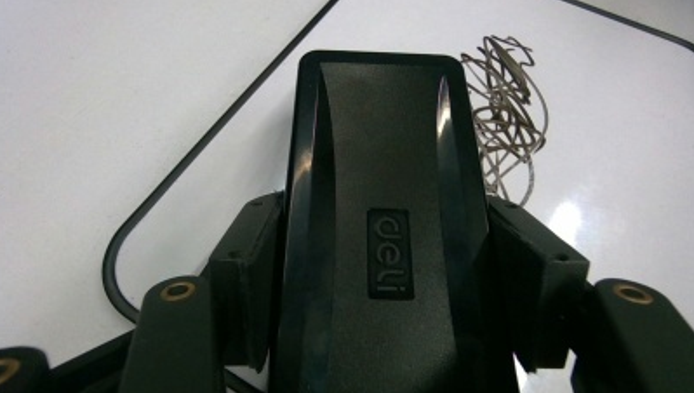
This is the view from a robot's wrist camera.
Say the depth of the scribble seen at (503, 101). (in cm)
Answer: Approx. 14.6 centimeters
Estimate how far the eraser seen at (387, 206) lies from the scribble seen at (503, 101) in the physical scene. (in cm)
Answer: Approx. 9.2 centimeters
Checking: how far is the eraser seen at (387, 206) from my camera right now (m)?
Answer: Approx. 0.081 meters
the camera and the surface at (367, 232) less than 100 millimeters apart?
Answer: Yes
